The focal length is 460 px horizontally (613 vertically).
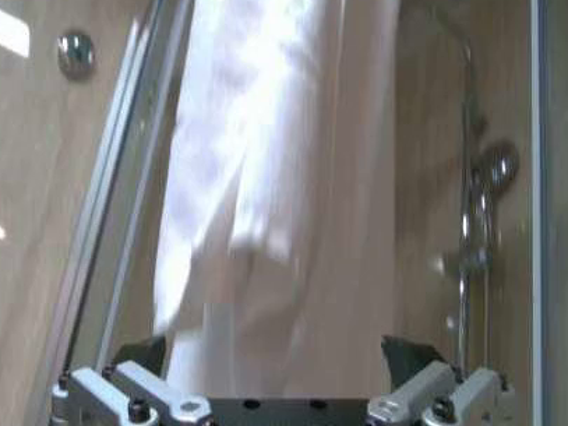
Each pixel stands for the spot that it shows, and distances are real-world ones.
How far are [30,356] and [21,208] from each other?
0.826 feet

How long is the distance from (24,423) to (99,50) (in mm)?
684

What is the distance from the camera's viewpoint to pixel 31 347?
0.964m

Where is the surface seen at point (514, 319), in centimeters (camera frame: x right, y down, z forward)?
(47.4, 16.3, 97.1)

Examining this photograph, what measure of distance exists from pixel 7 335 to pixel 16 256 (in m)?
0.132

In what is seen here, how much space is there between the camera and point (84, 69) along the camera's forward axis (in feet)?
3.608

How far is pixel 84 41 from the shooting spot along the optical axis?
43.40 inches

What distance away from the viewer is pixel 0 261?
0.965 metres

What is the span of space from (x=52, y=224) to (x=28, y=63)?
0.302m

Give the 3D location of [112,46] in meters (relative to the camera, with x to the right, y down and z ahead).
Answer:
(-0.448, -0.327, 1.150)

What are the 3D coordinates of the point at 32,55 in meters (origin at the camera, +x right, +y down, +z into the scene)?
(-0.612, -0.289, 1.056)

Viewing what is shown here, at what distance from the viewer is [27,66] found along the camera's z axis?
1.046m

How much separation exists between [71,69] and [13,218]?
307mm

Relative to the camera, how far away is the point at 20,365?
94.8cm

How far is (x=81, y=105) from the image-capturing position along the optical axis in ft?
3.577

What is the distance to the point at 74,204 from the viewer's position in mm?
1055

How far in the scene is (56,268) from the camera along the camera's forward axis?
1.015 metres
